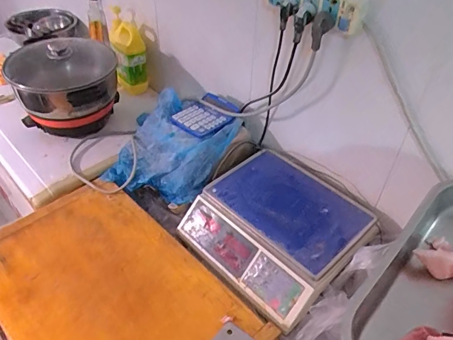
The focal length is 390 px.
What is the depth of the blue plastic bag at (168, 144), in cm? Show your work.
Edges: (175, 91), (117, 185)
Physical size ~ 28.0 cm
Size in the image = sqrt((175 - 117)**2 + (185 - 91)**2) = 110 px
Depth = focal length * physical size / size in the image = 390 * 28.0 / 110 = 99.3 cm
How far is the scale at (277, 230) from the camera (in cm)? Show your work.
Edges: (209, 183), (327, 287)
Physical size ~ 34.9 cm
Size in the image = sqrt((327 - 209)**2 + (287 - 183)**2) = 157 px
Depth = focal length * physical size / size in the image = 390 * 34.9 / 157 = 86.7 cm
